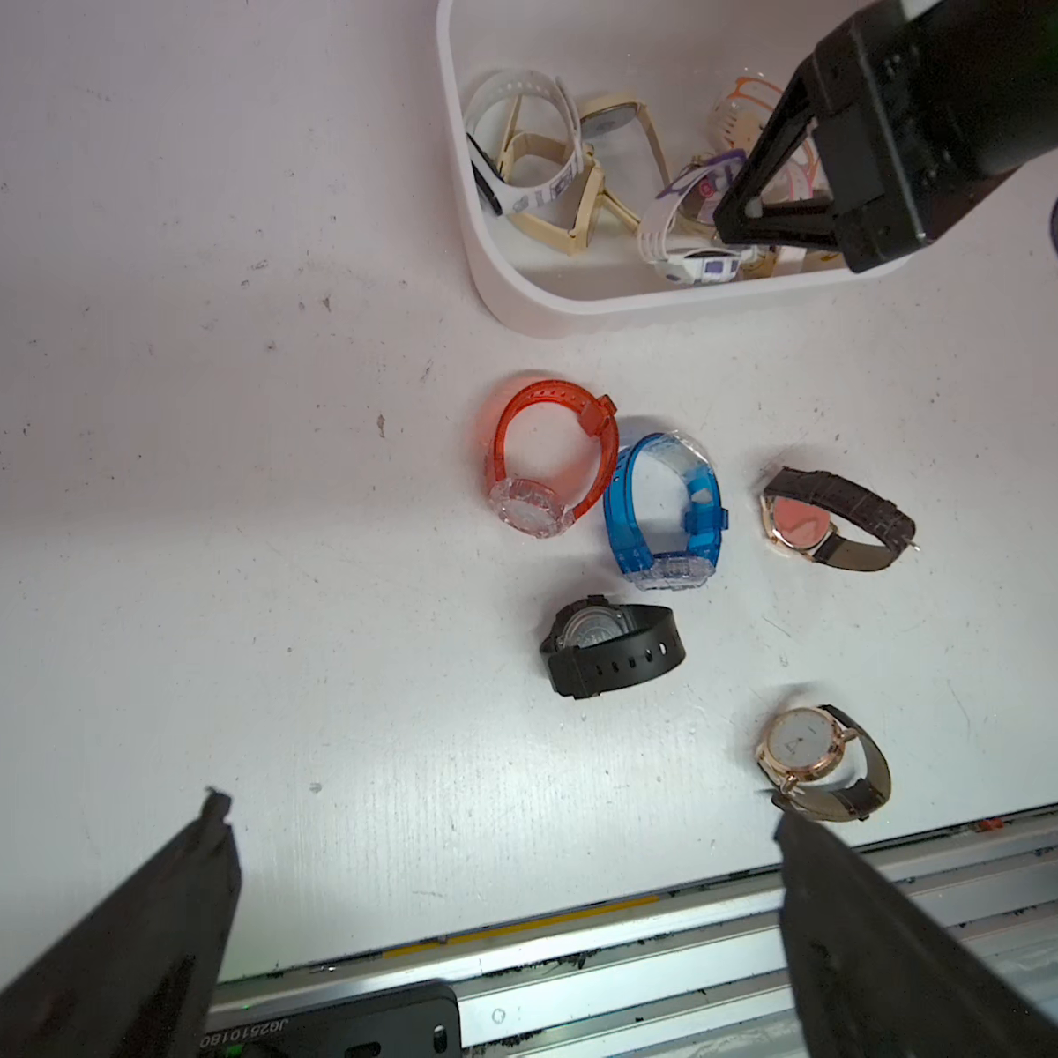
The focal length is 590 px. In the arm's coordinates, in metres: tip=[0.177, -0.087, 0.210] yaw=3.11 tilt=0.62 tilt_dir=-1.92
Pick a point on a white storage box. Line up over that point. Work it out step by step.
White storage box: at (565, 307)
Spot straight below the gripper: (410, 679)
Offset right in the image ~ 0.060 m
Offset up in the image ~ 0.155 m
Image right, in the arm's axes = (cos(yaw), sin(yaw)) = (cos(3.11), sin(3.11)) = (-1.000, 0.032)
Image up, in the arm's axes = (-sin(yaw), cos(yaw)) = (-0.032, -1.000)
Move = offset right * image right + offset up * image up = 0.060 * (-1.000, 0.032) + 0.155 * (-0.032, -1.000) = (-0.065, -0.153) m
Goal = tip + move = (0.177, -0.087) + (-0.065, -0.153) = (0.112, -0.240) m
Length of the move = sqrt((-0.065)**2 + (-0.153)**2) = 0.166 m
Lined up already (within 0.02 m)? 0.166 >= 0.02, so no
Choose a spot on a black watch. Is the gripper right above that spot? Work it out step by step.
Black watch: at (612, 642)
Spot straight below the gripper: (410, 679)
Offset right in the image ~ 0.082 m
Offset up in the image ~ 0.020 m
Image right, in the arm's axes = (cos(yaw), sin(yaw)) = (cos(3.11), sin(3.11)) = (-1.000, 0.032)
Image up, in the arm's axes = (-sin(yaw), cos(yaw)) = (-0.032, -1.000)
Move = offset right * image right + offset up * image up = 0.082 * (-1.000, 0.032) + 0.020 * (-0.032, -1.000) = (-0.083, -0.017) m
Goal = tip + move = (0.177, -0.087) + (-0.083, -0.017) = (0.094, -0.104) m
Length of the move = sqrt((-0.083)**2 + (-0.017)**2) = 0.085 m
Lined up (within 0.02 m)? 0.085 >= 0.02, so no
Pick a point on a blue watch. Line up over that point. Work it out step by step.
Blue watch: at (662, 503)
Spot straight below the gripper: (410, 679)
Offset right in the image ~ 0.136 m
Offset up in the image ~ 0.085 m
Image right, in the arm's axes = (cos(yaw), sin(yaw)) = (cos(3.11), sin(3.11)) = (-1.000, 0.032)
Image up, in the arm's axes = (-sin(yaw), cos(yaw)) = (-0.032, -1.000)
Move = offset right * image right + offset up * image up = 0.136 * (-1.000, 0.032) + 0.085 * (-0.032, -1.000) = (-0.139, -0.081) m
Goal = tip + move = (0.177, -0.087) + (-0.139, -0.081) = (0.038, -0.168) m
Length of the move = sqrt((-0.139)**2 + (-0.081)**2) = 0.161 m
Lined up already (within 0.02 m)? 0.161 >= 0.02, so no
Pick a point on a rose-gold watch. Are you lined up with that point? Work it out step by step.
Rose-gold watch: at (823, 761)
Spot straight below the gripper: (410, 679)
Offset right in the image ~ 0.201 m
Offset up in the image ~ -0.039 m
Image right, in the arm's axes = (cos(yaw), sin(yaw)) = (cos(3.11), sin(3.11)) = (-1.000, 0.032)
Image up, in the arm's axes = (-sin(yaw), cos(yaw)) = (-0.032, -1.000)
Move = offset right * image right + offset up * image up = 0.201 * (-1.000, 0.032) + (-0.039) * (-0.032, -1.000) = (-0.200, 0.045) m
Goal = tip + move = (0.177, -0.087) + (-0.200, 0.045) = (-0.023, -0.042) m
Length of the move = sqrt((-0.200)**2 + 0.045**2) = 0.205 m
Lined up (within 0.02 m)? 0.205 >= 0.02, so no
